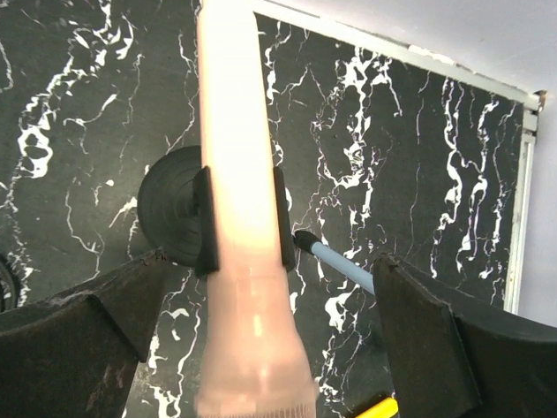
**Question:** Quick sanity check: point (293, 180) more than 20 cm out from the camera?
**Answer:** yes

